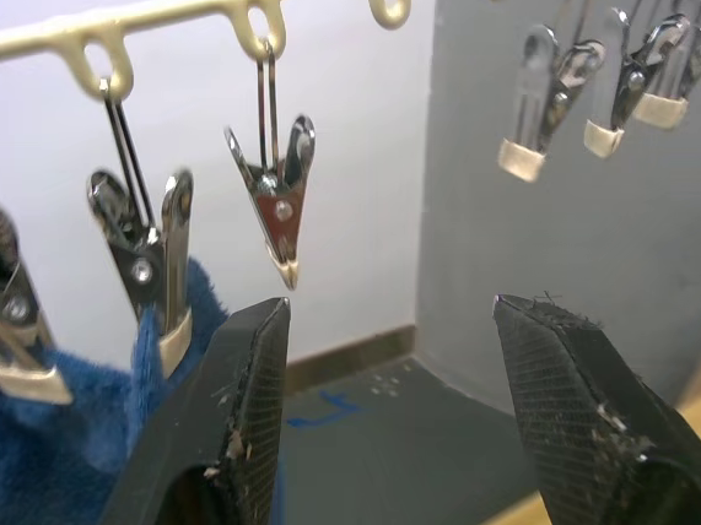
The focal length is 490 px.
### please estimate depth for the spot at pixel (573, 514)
7.0 centimetres

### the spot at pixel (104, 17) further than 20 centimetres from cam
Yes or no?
no

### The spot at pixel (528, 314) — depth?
8.7 centimetres

